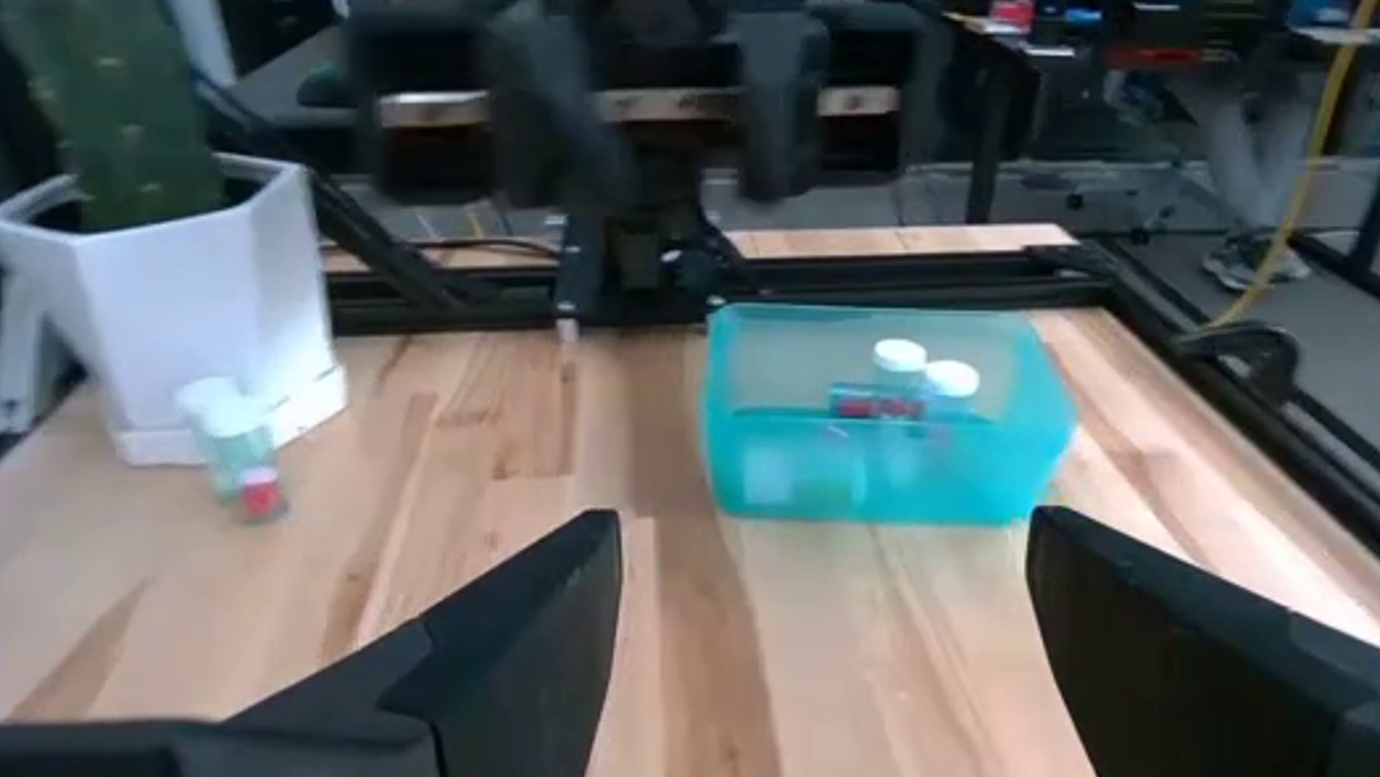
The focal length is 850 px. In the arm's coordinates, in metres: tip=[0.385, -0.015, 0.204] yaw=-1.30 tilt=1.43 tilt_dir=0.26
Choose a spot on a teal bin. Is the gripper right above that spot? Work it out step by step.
Teal bin: at (957, 464)
Going straight down, the gripper lands: below the picture
Gap right in the picture ~ 0.092 m
Gap up in the picture ~ 0.261 m
Picture right, in the arm's axes = (cos(yaw), sin(yaw)) = (cos(-1.30), sin(-1.30)) = (0.267, -0.964)
Picture up, in the arm's axes = (-sin(yaw), cos(yaw)) = (0.964, 0.267)
Move = gap right * picture right + gap up * picture up = 0.092 * (0.267, -0.964) + 0.261 * (0.964, 0.267) = (0.276, -0.019) m
Target = tip + move = (0.385, -0.015) + (0.276, -0.019) = (0.661, -0.034) m
Length of the move = sqrt(0.276**2 + (-0.019)**2) = 0.277 m
Lined up (within 0.02 m)? 0.277 >= 0.02, so no
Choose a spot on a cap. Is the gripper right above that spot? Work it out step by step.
Cap: at (952, 377)
Going straight down, the gripper lands: below the picture
Gap right in the picture ~ 0.094 m
Gap up in the picture ~ 0.302 m
Picture right, in the arm's axes = (cos(yaw), sin(yaw)) = (cos(-1.30), sin(-1.30)) = (0.267, -0.964)
Picture up, in the arm's axes = (-sin(yaw), cos(yaw)) = (0.964, 0.267)
Move = gap right * picture right + gap up * picture up = 0.094 * (0.267, -0.964) + 0.302 * (0.964, 0.267) = (0.316, -0.010) m
Target = tip + move = (0.385, -0.015) + (0.316, -0.010) = (0.701, -0.025) m
Length of the move = sqrt(0.316**2 + (-0.010)**2) = 0.316 m
Lined up (within 0.02 m)? 0.316 >= 0.02, so no
